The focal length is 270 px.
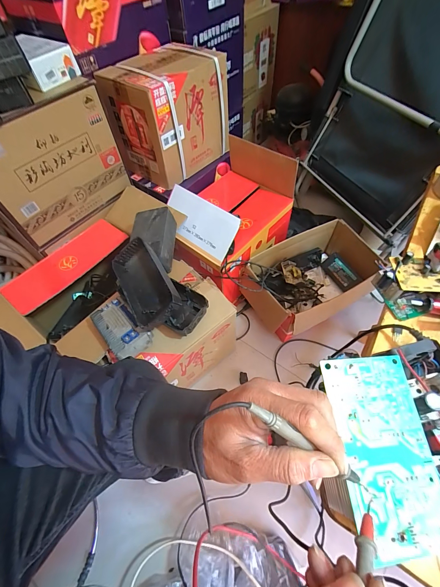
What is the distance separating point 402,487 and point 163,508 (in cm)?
68.1

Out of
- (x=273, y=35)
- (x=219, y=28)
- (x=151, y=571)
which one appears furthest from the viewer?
(x=273, y=35)

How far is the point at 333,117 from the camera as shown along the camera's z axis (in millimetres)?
952

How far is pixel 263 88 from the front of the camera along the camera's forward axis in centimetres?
131.2

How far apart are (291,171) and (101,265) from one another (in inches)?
27.00

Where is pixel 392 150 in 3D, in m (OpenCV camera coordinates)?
(0.511, -0.423, 0.806)

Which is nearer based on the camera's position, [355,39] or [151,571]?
[151,571]

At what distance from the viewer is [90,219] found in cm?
87.4

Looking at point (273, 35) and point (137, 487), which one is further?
point (273, 35)

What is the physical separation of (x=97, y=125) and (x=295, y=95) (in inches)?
35.21

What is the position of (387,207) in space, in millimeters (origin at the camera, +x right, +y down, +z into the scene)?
(541, -278, 878)

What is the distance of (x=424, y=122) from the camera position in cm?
69.5

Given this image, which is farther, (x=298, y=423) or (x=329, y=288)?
(x=329, y=288)

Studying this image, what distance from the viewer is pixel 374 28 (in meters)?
0.795

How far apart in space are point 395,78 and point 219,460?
3.640ft

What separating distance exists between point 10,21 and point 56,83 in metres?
0.240

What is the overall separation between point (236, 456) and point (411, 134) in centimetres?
92.6

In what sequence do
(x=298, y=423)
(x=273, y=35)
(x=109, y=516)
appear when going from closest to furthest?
(x=298, y=423) → (x=109, y=516) → (x=273, y=35)

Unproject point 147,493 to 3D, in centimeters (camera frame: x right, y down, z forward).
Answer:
(-19.3, 53.0, 72.0)

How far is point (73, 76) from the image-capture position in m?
0.683

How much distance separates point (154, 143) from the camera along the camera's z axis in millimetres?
778

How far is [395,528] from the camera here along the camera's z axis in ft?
0.728

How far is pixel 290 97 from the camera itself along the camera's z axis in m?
1.177
